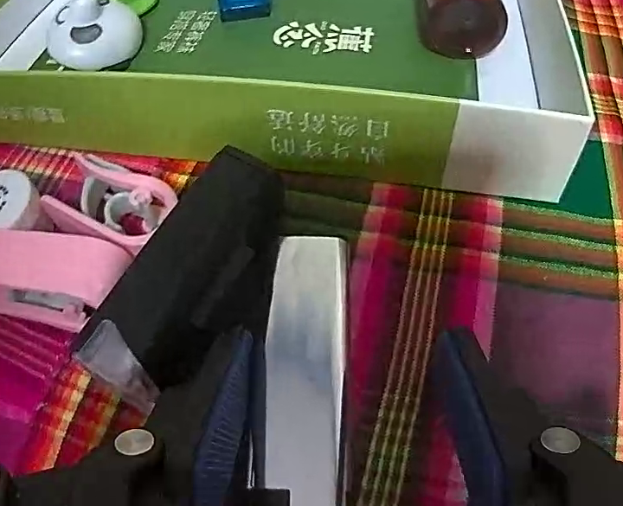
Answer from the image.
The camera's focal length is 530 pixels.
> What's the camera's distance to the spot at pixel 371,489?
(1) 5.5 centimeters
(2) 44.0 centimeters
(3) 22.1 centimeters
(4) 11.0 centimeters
4
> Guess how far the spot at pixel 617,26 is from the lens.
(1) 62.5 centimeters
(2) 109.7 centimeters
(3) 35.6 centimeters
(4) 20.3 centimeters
4
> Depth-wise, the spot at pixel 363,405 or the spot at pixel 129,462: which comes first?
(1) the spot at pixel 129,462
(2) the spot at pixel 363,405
1
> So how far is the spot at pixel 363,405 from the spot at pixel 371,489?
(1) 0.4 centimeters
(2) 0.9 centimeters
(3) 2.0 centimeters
3
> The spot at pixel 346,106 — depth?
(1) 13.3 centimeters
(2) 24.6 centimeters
1
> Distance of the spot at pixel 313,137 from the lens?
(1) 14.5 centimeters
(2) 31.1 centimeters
1
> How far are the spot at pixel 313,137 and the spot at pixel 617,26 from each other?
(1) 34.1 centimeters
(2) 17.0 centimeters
2
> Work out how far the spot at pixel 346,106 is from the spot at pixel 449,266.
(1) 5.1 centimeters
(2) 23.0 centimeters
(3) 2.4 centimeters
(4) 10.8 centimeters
1
